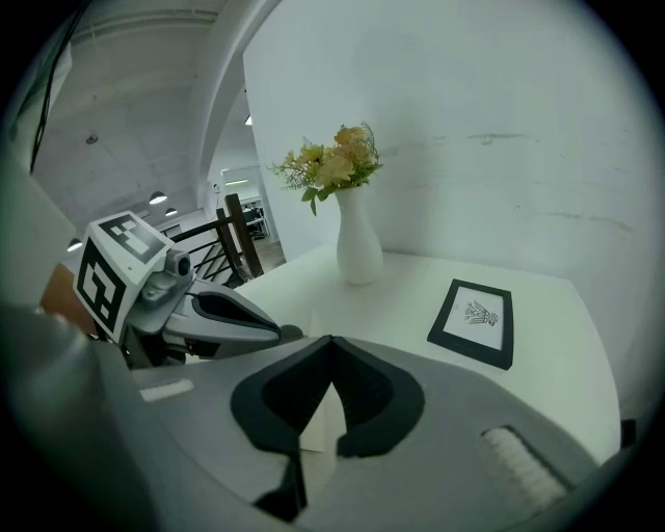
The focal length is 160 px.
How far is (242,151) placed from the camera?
331.9 cm

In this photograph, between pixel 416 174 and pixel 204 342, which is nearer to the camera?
pixel 204 342

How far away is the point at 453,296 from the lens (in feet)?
0.727

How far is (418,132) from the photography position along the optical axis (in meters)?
0.276

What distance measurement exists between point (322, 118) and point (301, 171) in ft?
1.078

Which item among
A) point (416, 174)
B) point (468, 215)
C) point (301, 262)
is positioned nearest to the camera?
point (468, 215)

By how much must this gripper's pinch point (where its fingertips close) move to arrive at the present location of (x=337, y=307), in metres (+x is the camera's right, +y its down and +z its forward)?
(0.014, 0.032, 0.184)

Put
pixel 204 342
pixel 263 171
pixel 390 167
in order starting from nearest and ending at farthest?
pixel 204 342 < pixel 390 167 < pixel 263 171

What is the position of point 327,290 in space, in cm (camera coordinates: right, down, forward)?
(-1.3, 6.3, 34.6)

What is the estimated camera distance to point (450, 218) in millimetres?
314

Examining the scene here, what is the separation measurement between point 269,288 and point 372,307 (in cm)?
28.0

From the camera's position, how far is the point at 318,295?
33.5 centimetres

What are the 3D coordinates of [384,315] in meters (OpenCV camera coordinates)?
(0.084, 0.087, 0.243)

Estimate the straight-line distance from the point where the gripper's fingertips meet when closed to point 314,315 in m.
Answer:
0.182

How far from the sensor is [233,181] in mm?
3693

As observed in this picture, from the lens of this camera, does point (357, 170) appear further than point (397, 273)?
No

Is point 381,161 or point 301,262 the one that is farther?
point 301,262

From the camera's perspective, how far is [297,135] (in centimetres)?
50.6

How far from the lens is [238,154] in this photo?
3300 millimetres

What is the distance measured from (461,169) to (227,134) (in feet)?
15.978

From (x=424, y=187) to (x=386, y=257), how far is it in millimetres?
210

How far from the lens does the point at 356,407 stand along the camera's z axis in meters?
0.073

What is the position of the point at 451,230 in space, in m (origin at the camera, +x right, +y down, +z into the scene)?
(0.282, -0.076, 0.322)

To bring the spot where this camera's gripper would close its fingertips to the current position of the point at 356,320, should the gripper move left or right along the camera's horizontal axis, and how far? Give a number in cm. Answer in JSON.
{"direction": "right", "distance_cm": 4.5}

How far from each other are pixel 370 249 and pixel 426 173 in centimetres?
23.7

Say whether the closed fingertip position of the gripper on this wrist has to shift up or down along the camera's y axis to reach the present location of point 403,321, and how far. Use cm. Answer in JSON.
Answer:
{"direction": "down", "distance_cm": 3.9}

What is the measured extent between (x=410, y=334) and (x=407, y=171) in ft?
1.186
